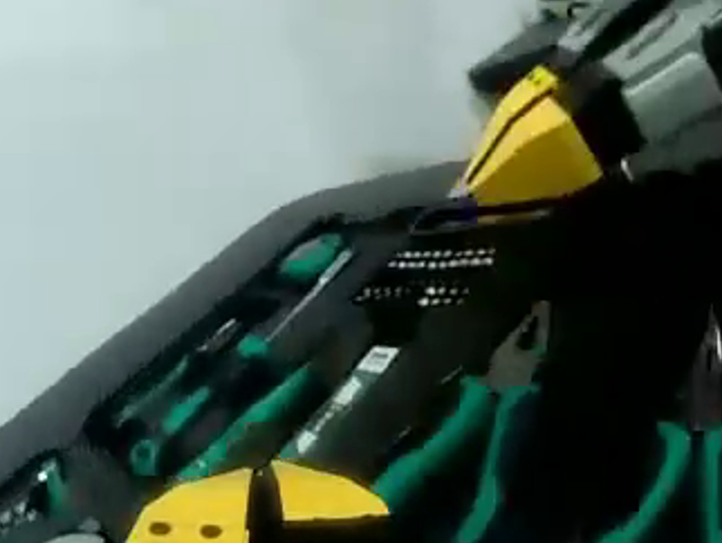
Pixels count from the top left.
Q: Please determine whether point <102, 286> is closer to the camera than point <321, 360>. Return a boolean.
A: False
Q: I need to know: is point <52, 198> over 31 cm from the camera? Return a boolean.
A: True
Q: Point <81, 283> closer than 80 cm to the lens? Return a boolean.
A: True
